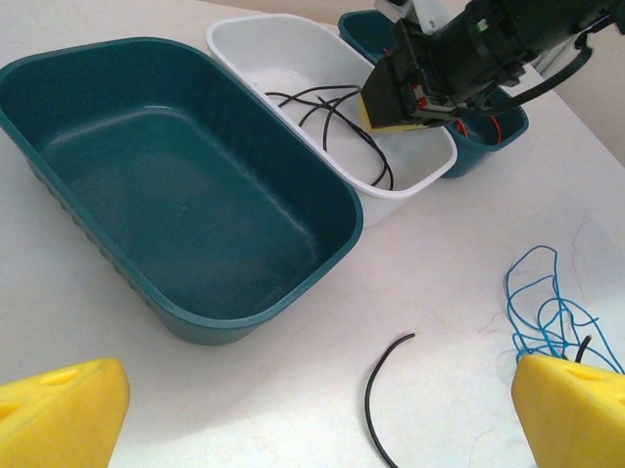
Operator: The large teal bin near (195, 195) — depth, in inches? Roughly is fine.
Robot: 12 in
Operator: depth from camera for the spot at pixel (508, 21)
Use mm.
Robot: 241 mm
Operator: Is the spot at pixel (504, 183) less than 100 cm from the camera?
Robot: yes
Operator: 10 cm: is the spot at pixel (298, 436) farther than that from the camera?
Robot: yes
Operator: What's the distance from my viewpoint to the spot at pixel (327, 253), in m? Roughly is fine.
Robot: 0.31 m
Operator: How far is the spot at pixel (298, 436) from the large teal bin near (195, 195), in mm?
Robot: 195 mm
